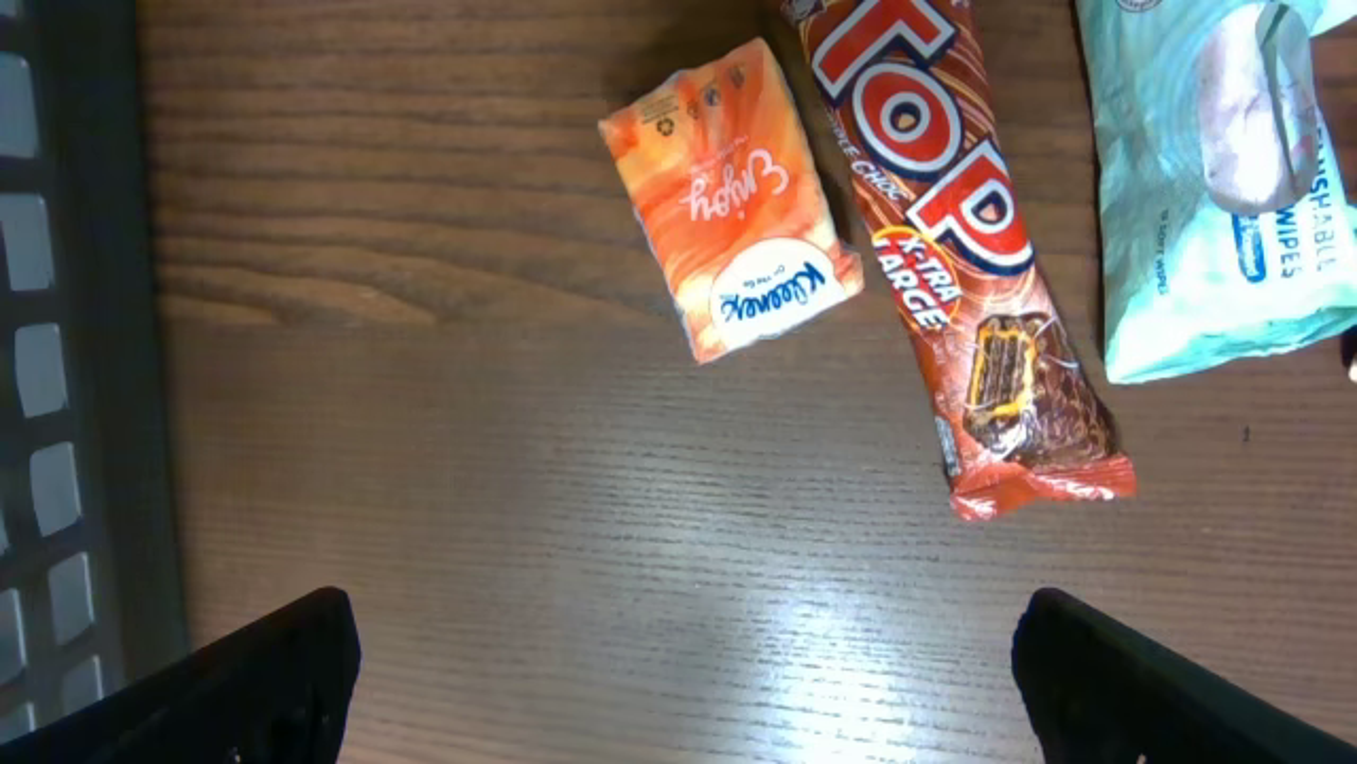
### If the two objects switched spots, which would shift right in the camera's view, the orange packet at pixel 709,149 or the pale green packet at pixel 1232,285?
the orange packet

### Seen from the camera, is the motion left or right when the hand shifts sideways from where the pale green packet at pixel 1232,285 is to where the orange packet at pixel 709,149 is?
left

